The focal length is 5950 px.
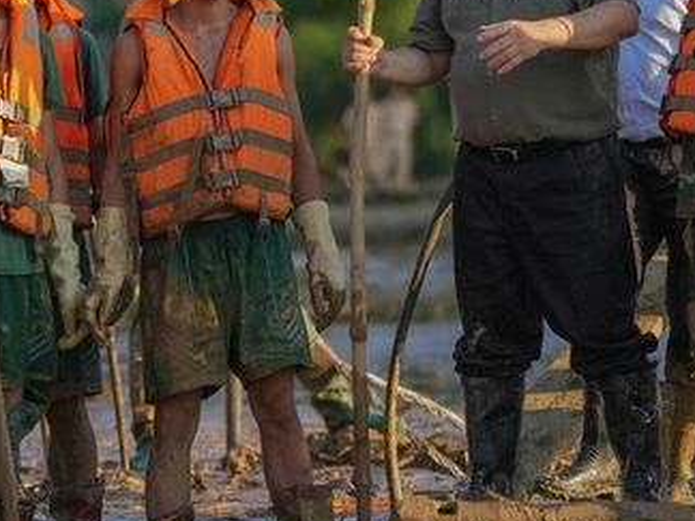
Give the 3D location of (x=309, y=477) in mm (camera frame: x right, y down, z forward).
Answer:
(-114, 656, 18015)

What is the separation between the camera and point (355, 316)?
16.8 meters

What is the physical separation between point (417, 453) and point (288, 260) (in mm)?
3628

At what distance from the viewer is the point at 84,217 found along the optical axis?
60.1 ft

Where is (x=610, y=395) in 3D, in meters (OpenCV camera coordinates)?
(0.79, 0.41, 17.88)

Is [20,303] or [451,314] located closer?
[20,303]

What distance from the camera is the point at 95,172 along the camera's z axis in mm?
18378

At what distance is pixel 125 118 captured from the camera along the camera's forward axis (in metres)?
17.9

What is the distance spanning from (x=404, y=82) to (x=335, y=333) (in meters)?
20.2

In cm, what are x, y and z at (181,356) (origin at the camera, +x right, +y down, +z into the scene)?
(-50, 29, 1778)

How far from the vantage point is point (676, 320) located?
18.3m

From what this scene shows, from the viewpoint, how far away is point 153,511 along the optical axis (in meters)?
18.0

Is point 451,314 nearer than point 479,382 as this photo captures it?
No

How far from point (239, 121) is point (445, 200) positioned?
28.9 inches

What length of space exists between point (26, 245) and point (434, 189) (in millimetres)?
56523

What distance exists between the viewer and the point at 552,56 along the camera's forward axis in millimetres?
17605

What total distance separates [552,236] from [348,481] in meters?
3.28

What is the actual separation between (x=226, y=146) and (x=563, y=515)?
191cm

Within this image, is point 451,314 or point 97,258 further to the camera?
point 451,314

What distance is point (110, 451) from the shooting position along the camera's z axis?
24.7 m

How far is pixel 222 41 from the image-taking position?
17851 millimetres
